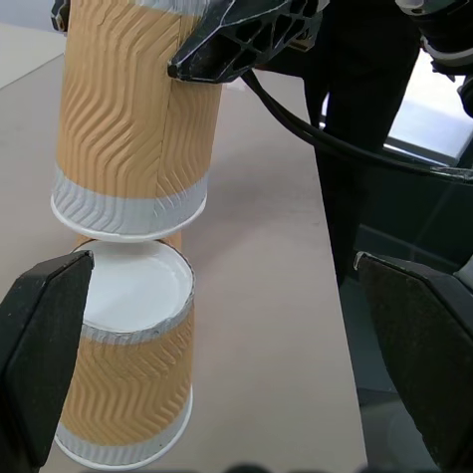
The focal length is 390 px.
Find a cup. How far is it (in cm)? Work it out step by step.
Position in the image: (136, 128)
Opposite edges: (60, 111), (215, 126)
Span in pixels = sqrt((215 - 60)^2 + (126 - 111)^2) = 156 px
Physical span ≈ 5.5 cm
Depth = focal length * physical span / span in pixels = 390 * 5.5 / 156 = 13.8 cm
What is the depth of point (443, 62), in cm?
28.7
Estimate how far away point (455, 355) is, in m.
0.067
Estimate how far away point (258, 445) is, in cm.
18.8
